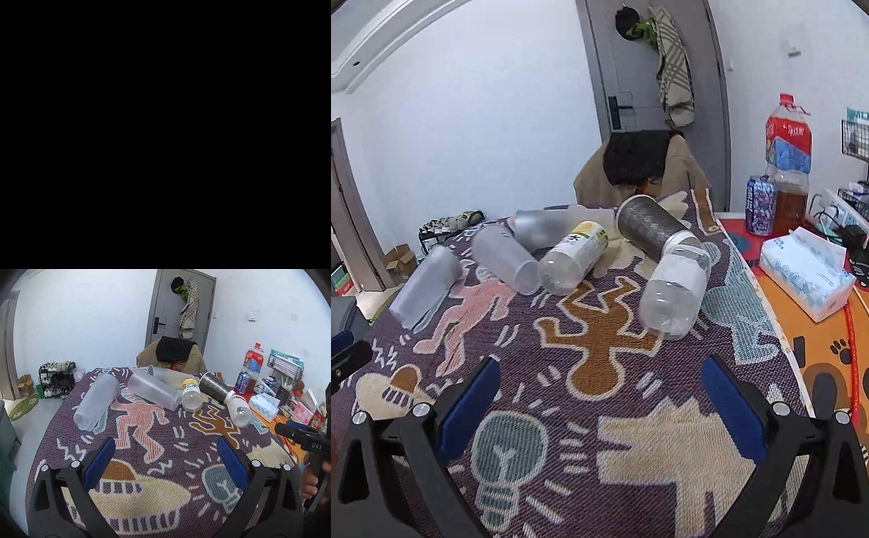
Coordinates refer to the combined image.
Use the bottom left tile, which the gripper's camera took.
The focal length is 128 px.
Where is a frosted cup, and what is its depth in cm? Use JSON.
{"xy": [97, 401], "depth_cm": 27.3}
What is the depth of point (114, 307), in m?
1.220
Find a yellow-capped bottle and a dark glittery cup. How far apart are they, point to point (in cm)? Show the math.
Yellow-capped bottle: at (191, 395), depth: about 35.9 cm
Dark glittery cup: at (215, 388), depth: about 44.7 cm
Difference in the image plane: about 11.6 cm
Depth difference = 44.7 - 35.9 = 8.8 cm
Total distance = sqrt(difference in the image plane^2 + depth difference^2) = sqrt(11.6^2 + 8.8^2) = 14.6 cm
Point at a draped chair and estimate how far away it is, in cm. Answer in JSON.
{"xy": [173, 356], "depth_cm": 99.4}
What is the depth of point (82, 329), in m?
1.250
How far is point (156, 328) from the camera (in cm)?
150.0
